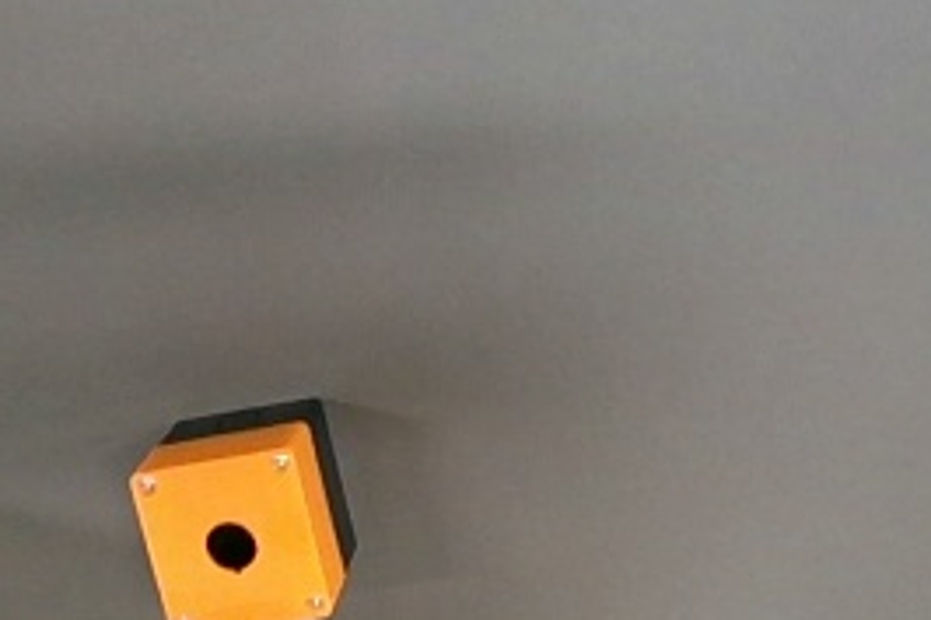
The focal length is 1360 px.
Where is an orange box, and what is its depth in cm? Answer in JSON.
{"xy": [239, 499], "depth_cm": 56.1}
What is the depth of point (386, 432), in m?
0.616
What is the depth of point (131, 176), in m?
0.599
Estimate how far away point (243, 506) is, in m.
0.562
